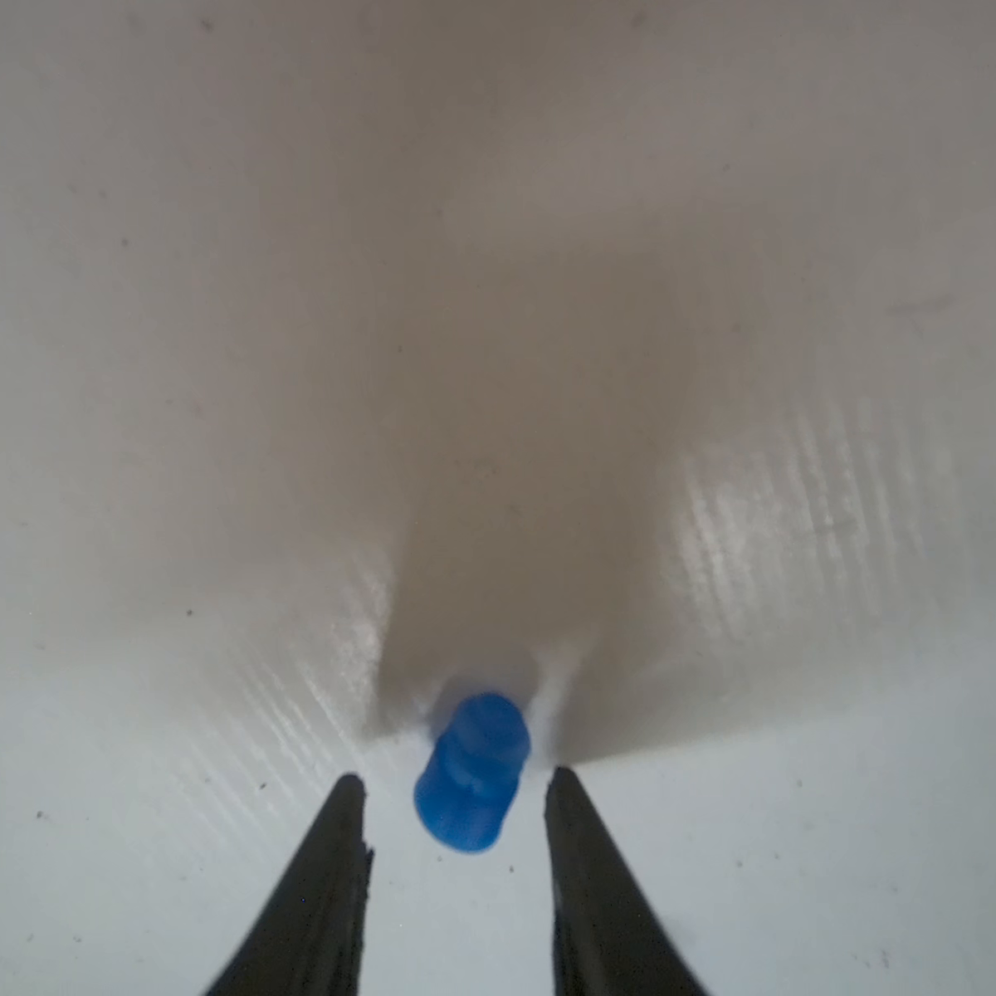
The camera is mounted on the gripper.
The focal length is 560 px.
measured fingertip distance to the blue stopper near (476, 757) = 1.0 centimeters
